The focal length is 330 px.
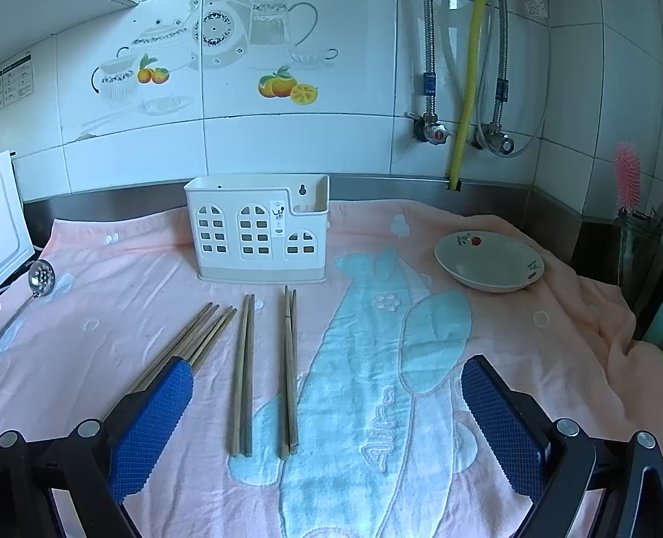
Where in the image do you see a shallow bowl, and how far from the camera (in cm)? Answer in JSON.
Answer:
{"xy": [490, 262], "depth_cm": 51.3}

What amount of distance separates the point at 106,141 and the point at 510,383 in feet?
2.449

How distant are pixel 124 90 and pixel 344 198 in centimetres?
46.2

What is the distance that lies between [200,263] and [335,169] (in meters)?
0.283

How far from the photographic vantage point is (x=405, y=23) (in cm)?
44.1

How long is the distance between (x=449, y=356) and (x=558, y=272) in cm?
24.6

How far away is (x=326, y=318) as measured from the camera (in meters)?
0.411

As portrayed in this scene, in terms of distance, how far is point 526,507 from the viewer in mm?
184

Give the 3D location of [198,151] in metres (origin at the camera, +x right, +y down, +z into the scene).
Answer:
(-0.237, -0.210, 0.532)

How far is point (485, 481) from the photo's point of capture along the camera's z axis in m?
0.214

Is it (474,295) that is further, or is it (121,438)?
(474,295)

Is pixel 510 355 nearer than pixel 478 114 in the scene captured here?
Yes

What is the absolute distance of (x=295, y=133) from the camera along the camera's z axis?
21.01 inches

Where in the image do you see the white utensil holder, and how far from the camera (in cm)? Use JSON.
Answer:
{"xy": [258, 229], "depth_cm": 42.9}

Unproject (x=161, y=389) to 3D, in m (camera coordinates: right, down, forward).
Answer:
(-0.050, 0.036, 0.084)

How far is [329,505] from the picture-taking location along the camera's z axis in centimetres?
20.5

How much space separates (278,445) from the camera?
0.254 meters

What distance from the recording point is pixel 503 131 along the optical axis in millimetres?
543

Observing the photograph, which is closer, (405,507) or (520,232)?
(405,507)

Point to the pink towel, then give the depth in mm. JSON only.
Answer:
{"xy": [514, 331], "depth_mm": 377}
